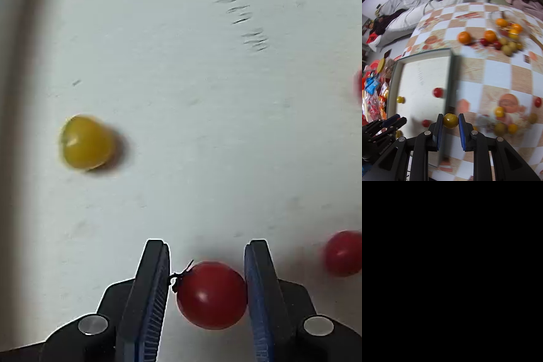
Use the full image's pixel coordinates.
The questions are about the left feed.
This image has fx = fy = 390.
Prompt: What's the distance from my viewpoint to the red cherry tomato near [211, 295]? A rough figure will do.
Response: About 11 centimetres.

Prompt: How far should the jaws open to grab the yellow cherry tomato near [85, 141]? A rough figure will do.
Response: About 2 centimetres.

Prompt: distance camera the yellow cherry tomato near [85, 141]
A rough figure will do.
Response: About 15 centimetres.

